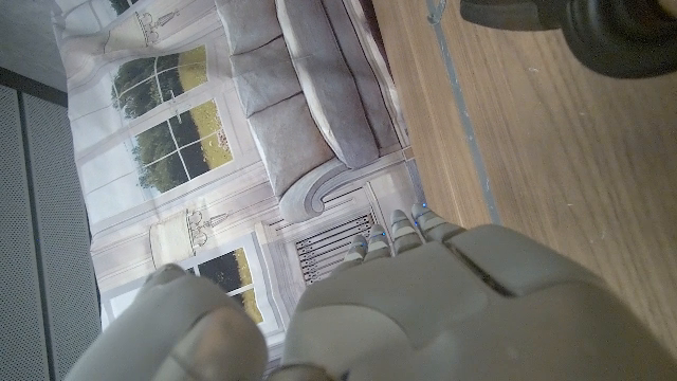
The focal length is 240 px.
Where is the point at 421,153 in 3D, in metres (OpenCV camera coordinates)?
(0.172, -0.078, 0.463)

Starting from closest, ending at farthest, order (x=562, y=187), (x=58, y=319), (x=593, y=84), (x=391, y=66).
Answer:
(x=593, y=84), (x=562, y=187), (x=391, y=66), (x=58, y=319)

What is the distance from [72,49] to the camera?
27.22 inches

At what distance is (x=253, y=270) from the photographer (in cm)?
55.3

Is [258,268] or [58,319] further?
[58,319]

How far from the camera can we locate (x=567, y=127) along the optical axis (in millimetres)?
139

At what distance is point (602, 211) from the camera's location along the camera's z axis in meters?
0.13

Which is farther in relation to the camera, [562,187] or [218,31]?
[218,31]

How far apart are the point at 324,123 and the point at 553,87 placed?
445 mm

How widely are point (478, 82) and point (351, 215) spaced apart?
0.36 meters

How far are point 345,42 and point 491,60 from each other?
473 mm

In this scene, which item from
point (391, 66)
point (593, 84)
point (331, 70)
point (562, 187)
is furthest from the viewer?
point (331, 70)

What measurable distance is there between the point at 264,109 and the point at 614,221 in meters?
0.58

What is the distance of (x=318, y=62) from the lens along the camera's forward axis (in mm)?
585

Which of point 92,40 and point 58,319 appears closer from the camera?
point 92,40

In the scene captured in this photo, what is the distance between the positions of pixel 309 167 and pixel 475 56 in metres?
0.39

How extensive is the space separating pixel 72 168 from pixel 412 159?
165.0 centimetres

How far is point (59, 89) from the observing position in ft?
4.05

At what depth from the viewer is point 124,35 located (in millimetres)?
704

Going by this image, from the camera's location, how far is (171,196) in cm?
60.3

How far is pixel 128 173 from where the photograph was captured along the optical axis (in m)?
0.61

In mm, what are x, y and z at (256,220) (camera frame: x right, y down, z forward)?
(-186, 52, 565)

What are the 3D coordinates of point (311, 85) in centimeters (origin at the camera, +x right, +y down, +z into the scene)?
(-5.3, -24.4, 55.8)
